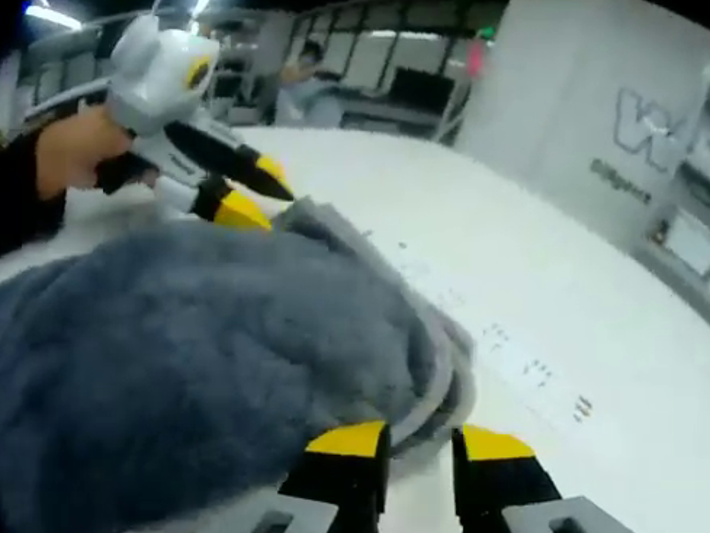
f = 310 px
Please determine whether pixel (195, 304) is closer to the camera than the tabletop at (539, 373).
yes
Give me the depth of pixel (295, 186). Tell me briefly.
Roughly 36.4 centimetres.
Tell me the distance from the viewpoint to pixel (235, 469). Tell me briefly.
I'd say 9.3 centimetres.
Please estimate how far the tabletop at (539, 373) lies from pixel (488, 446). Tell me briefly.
approx 13.1 centimetres
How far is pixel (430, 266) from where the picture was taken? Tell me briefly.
About 26.9 centimetres.
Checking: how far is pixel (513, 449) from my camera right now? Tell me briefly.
Looks like 7.6 centimetres.
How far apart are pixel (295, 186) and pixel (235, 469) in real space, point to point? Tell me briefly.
My estimate is 32.2 centimetres.
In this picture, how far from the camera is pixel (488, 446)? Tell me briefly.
It's roughly 8.0 centimetres from the lens.
